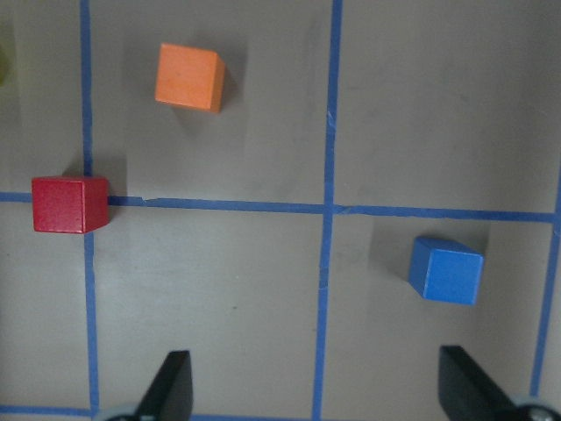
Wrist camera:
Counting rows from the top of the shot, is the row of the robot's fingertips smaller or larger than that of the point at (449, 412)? smaller
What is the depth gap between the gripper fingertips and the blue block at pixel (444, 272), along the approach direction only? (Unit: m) 0.217 meters
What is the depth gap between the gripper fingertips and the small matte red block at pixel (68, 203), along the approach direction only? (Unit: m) 0.216 meters
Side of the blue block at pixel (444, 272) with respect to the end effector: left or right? right
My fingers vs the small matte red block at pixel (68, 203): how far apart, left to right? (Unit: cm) left by 20.7 centimeters
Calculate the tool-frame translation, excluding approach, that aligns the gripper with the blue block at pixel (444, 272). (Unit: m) right by 0.138 meters / down by 0.024 meters
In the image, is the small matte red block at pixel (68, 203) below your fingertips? no
